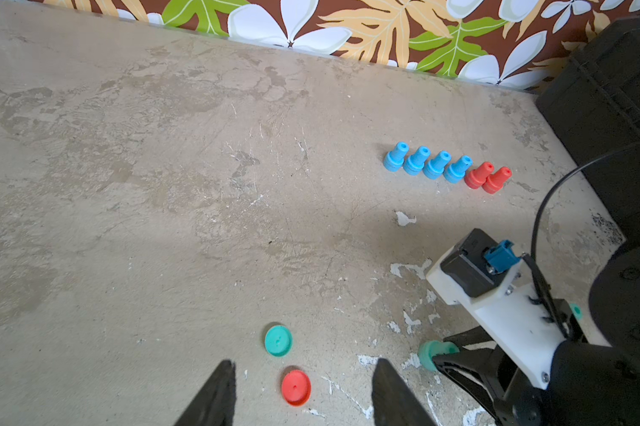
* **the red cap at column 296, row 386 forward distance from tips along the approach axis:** 10.1 cm
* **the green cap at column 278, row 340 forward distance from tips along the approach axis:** 13.0 cm
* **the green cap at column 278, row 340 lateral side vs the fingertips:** left
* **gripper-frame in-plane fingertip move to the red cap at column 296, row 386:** left by 0.9 cm, down by 15.8 cm
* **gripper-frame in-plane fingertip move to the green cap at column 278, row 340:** left by 2.8 cm, down by 13.5 cm
